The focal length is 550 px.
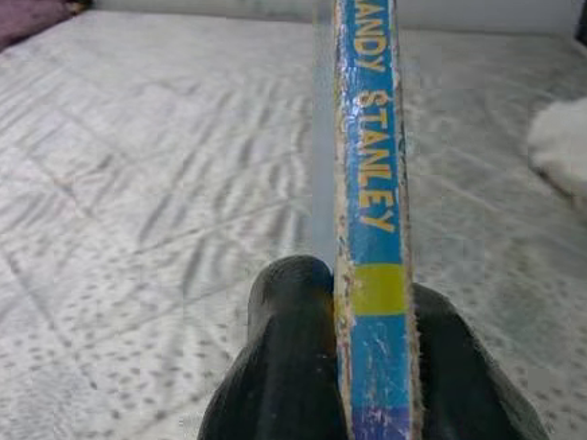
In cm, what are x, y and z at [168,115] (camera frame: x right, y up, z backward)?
(-19.0, 15.9, -85.7)

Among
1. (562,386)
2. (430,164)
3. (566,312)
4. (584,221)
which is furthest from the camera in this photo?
(430,164)

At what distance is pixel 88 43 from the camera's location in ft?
3.905

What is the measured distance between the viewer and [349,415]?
0.195 feet

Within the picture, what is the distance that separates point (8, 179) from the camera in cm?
67.4

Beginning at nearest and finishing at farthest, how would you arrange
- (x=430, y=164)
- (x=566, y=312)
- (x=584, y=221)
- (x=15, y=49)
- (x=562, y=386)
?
(x=562, y=386), (x=566, y=312), (x=584, y=221), (x=430, y=164), (x=15, y=49)

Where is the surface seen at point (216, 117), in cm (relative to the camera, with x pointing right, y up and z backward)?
(-11.8, 15.5, -85.1)

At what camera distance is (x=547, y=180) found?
28.07 inches

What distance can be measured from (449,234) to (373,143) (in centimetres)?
54.7

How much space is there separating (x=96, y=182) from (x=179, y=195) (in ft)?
0.352

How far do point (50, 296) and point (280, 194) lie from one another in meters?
0.280

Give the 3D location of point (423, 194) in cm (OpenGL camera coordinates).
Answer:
(16.0, 3.1, -67.1)

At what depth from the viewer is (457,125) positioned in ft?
2.827

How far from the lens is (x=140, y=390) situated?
40.1 centimetres

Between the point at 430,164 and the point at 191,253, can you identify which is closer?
the point at 191,253

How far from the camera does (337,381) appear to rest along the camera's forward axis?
63mm

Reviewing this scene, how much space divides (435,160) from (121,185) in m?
0.411

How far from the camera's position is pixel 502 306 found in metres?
0.494

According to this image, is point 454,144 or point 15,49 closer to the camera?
point 454,144

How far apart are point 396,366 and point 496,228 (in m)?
0.591

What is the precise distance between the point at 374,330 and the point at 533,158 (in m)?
0.750

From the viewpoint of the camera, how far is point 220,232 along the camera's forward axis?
0.583 m
